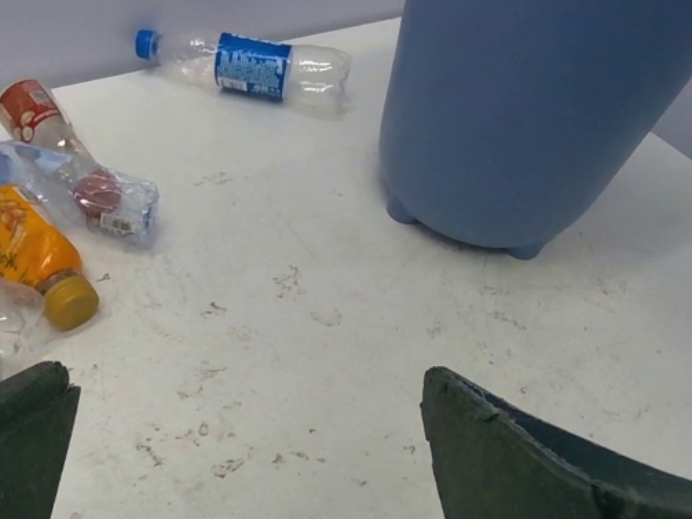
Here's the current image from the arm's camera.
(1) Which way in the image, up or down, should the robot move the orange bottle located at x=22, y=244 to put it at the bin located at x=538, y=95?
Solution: up
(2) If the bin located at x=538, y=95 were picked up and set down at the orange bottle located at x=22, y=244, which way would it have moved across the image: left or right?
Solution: left
